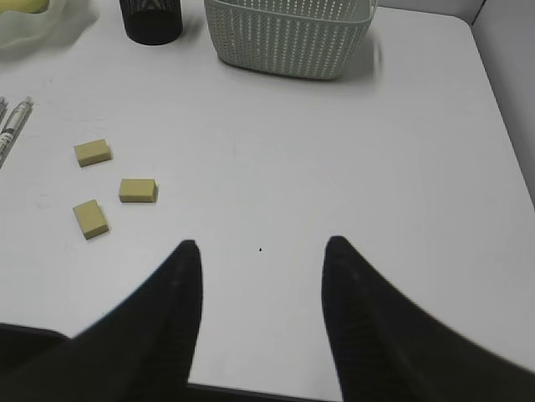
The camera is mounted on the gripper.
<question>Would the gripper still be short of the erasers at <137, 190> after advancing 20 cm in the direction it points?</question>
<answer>yes</answer>
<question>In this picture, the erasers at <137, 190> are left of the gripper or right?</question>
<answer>left</answer>
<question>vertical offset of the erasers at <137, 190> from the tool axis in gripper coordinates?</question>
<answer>down 9.1 cm</answer>
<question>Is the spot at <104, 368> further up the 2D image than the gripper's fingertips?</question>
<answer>no</answer>
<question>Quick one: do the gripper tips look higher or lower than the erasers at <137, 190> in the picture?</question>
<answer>lower</answer>
